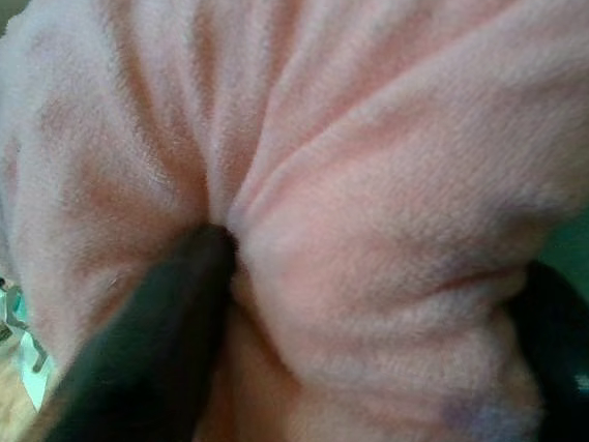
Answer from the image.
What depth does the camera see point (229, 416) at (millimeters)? roughly 80 mm
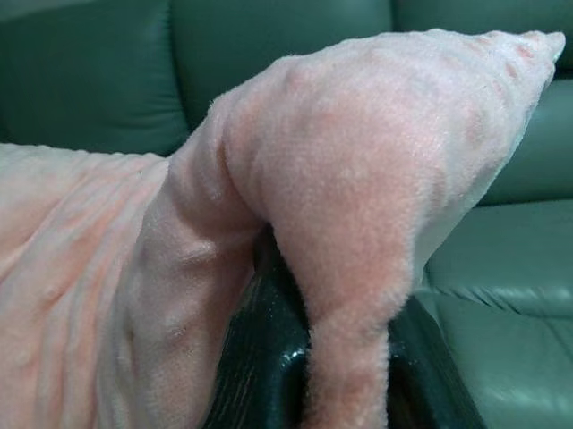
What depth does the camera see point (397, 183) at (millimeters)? roughly 61 mm
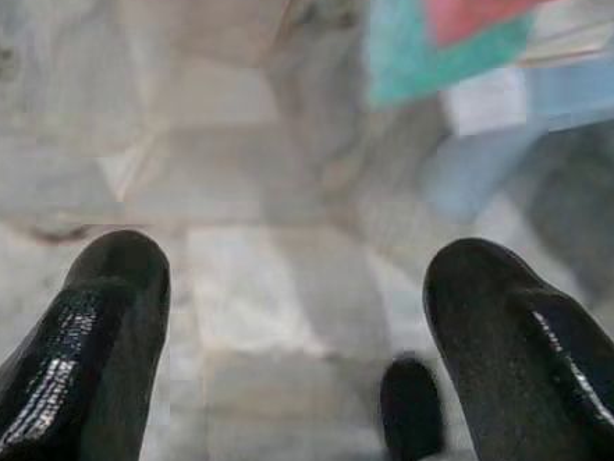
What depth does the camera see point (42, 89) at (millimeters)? roughly 795 mm
